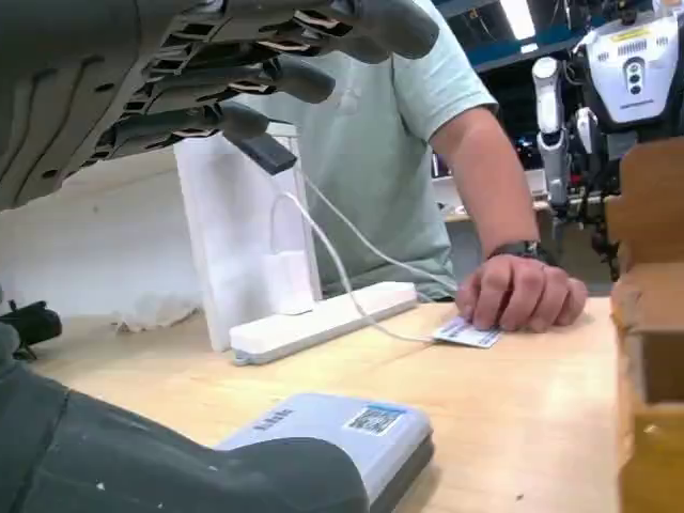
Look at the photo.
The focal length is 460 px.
Report the point-to-point distance between the card at (467, 335) and the spot at pixel (500, 153). Answer: around 28.2 centimeters
Which is nearer in depth, the spot at pixel (347, 233) or the card at (467, 335)? Answer: the card at (467, 335)
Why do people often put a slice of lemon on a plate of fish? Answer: Its sour juice can be squeezed over the fish to brighten the flavor.
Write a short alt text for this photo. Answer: A person in a green T-shirt rests a hand on a card on a wooden table while dark robot hands reach in from the left.
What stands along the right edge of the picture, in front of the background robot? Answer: An open cardboard box
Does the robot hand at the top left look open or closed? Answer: It looks open, with its fingers stretched out.
In this image, which is closer: the spot at pixel (649, 407) or the spot at pixel (482, 167)? Answer: the spot at pixel (649, 407)
